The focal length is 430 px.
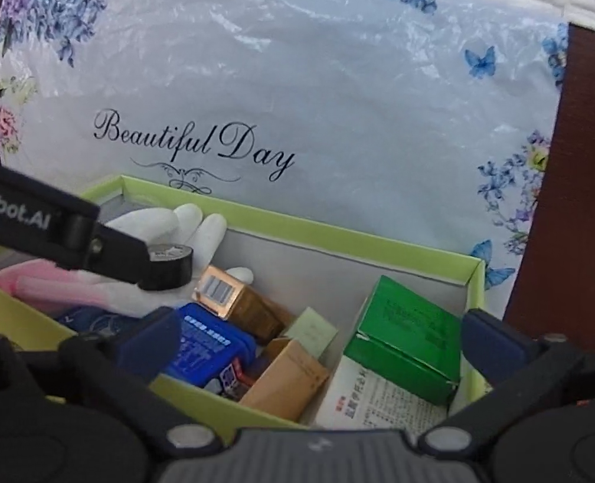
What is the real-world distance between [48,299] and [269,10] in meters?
0.206

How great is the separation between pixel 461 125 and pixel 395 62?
52mm

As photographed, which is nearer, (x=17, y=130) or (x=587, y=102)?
(x=587, y=102)

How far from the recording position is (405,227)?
26.6 cm

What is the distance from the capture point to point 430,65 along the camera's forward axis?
0.733ft

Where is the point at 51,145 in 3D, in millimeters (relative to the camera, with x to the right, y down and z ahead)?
(-221, -80, 342)

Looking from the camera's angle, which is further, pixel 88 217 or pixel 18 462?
pixel 88 217

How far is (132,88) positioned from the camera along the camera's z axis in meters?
0.291

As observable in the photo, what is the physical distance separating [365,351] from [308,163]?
122mm

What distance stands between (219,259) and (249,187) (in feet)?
0.196

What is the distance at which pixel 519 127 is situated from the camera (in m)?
0.220

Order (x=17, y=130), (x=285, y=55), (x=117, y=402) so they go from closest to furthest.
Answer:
(x=117, y=402)
(x=285, y=55)
(x=17, y=130)

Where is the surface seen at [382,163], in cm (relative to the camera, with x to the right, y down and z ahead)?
(5.1, -4.6, 25.5)

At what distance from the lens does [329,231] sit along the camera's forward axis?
278mm

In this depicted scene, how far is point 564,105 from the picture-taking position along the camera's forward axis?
0.206m

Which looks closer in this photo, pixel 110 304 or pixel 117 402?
pixel 117 402

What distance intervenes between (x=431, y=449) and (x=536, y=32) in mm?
229

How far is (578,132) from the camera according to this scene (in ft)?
0.685

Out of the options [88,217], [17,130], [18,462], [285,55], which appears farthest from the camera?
[17,130]

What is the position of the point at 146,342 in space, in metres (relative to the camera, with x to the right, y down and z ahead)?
(-0.040, 0.027, 0.109)

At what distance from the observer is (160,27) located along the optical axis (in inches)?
10.47

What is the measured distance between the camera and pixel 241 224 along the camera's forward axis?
0.299m

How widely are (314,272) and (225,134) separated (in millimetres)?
109
